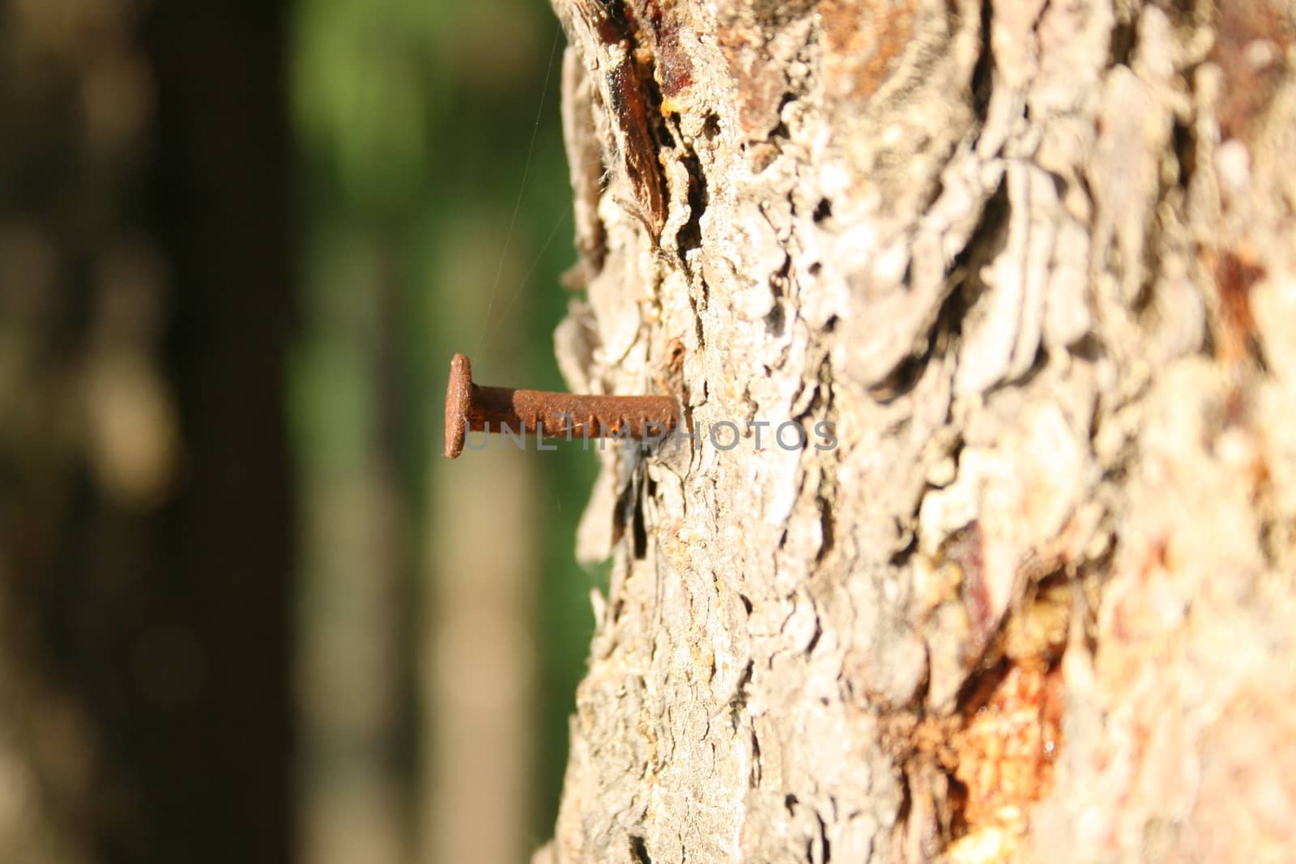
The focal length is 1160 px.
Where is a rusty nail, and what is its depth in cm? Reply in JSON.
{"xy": [544, 408], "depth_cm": 11.2}
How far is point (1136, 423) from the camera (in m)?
0.09
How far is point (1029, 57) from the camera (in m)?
0.09
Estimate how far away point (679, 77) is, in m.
0.11
